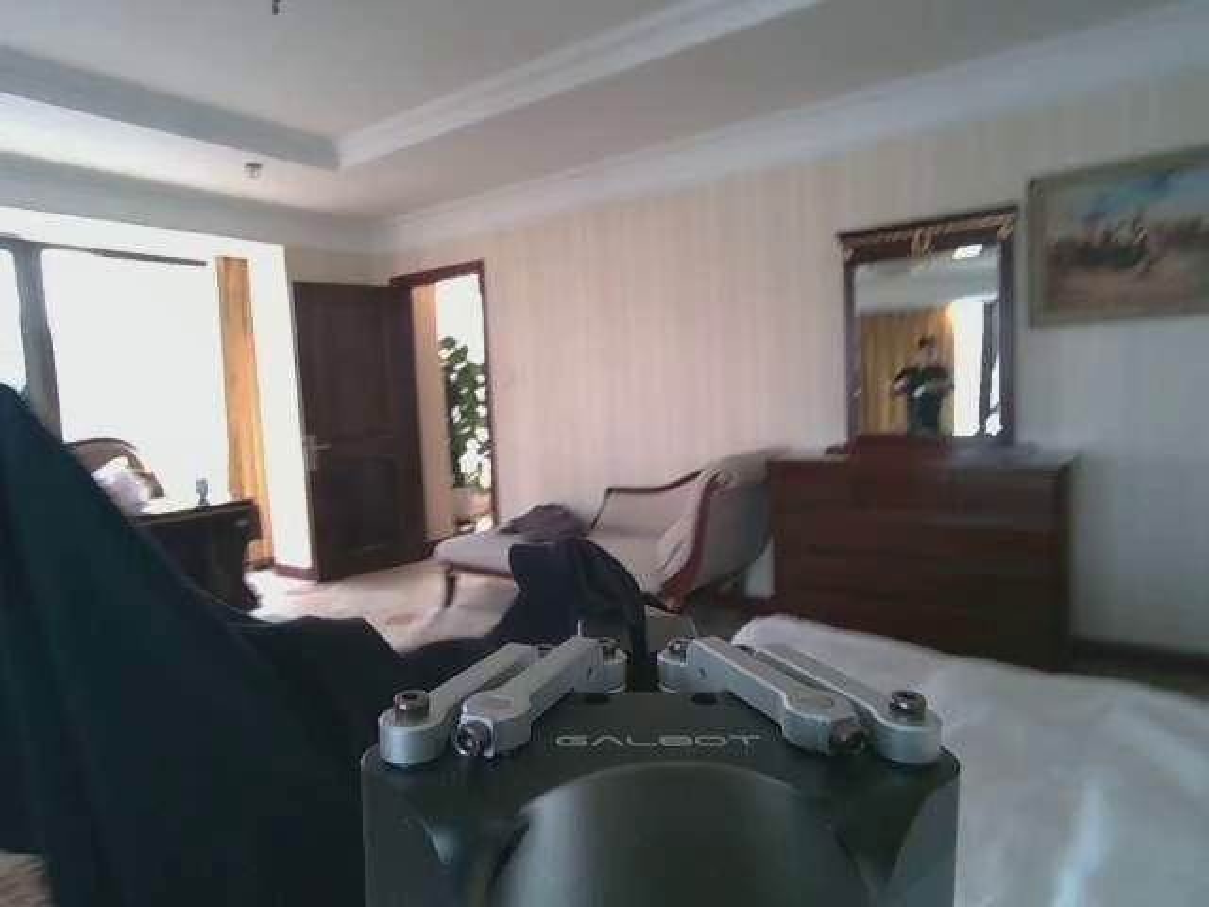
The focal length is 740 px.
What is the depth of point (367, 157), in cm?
366.2
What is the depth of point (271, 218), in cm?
453.7
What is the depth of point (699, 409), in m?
3.805
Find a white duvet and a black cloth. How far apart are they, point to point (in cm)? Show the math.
White duvet: at (1085, 773), depth ≈ 106.9 cm
Black cloth: at (926, 405), depth ≈ 315.0 cm
Difference in the image plane ≈ 98.3 cm
Depth difference = 315.0 - 106.9 = 208.1 cm
Straight-line distance = √(difference in the image plane² + depth difference²) = √(98.3² + 208.1²) = 230.1 cm
